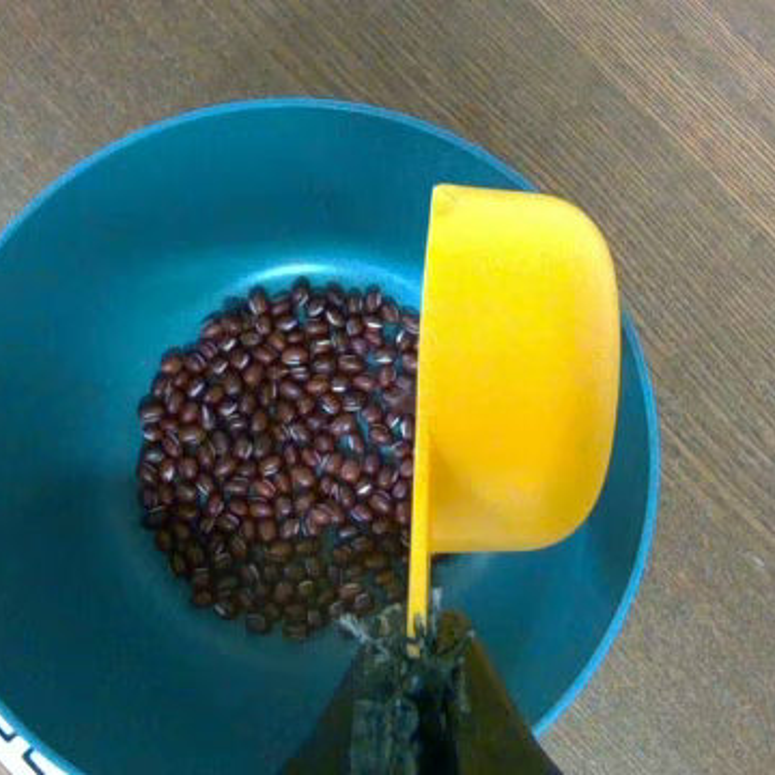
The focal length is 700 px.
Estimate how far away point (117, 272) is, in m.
0.194
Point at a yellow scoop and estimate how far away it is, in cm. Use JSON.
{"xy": [519, 298], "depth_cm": 10.6}
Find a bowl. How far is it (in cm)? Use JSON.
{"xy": [261, 192], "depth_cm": 19.5}
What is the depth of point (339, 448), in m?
0.218
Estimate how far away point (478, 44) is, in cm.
29.2
